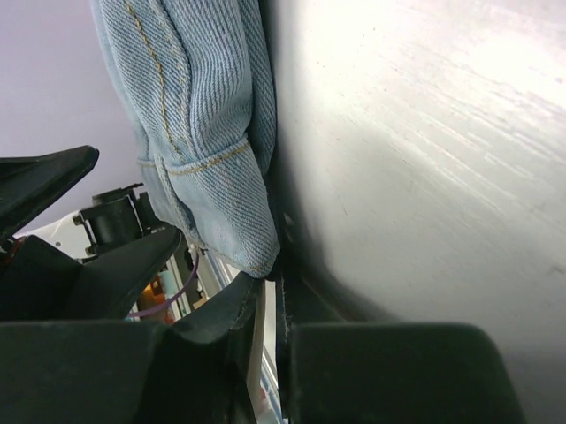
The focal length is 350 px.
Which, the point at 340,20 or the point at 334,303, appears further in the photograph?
the point at 334,303

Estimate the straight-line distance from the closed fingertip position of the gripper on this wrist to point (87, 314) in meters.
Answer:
0.118

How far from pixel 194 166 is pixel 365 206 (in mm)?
52

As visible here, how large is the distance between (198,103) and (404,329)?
0.263 ft

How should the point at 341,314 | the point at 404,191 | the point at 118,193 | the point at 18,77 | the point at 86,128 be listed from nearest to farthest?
the point at 404,191 < the point at 341,314 < the point at 118,193 < the point at 18,77 < the point at 86,128

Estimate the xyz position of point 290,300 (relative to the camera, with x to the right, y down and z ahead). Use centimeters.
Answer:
(0.1, 2.3, 9.1)

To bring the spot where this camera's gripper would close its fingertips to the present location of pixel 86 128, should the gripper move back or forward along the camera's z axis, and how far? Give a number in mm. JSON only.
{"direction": "forward", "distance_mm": 559}

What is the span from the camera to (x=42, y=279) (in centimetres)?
20.0

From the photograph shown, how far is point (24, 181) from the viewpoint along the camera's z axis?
0.157 metres

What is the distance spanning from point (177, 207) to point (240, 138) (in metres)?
0.040

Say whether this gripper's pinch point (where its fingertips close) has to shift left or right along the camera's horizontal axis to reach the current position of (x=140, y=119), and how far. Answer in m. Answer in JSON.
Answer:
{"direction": "left", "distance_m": 0.039}

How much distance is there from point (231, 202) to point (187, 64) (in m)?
0.040

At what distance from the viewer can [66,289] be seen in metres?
0.212

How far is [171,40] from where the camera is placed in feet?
0.295

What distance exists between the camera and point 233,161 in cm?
10.2

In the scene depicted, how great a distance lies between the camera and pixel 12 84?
60.5 centimetres

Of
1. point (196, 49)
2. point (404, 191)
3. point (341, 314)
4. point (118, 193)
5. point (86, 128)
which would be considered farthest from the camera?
point (86, 128)

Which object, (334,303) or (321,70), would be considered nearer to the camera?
(321,70)

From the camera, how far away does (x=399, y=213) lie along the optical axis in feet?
0.220

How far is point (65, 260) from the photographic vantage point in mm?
219

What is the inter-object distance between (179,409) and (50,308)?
8.03 inches

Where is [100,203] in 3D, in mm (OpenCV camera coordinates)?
(-258, -15, 486)

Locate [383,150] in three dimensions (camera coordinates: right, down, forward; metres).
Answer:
(0.019, -0.012, 0.066)

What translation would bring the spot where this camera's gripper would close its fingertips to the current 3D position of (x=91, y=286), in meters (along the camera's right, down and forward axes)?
(-0.110, 0.024, 0.058)

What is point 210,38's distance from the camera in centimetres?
8.8

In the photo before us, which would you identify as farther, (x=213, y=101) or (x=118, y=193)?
(x=118, y=193)

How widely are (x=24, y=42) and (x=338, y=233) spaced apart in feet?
2.355
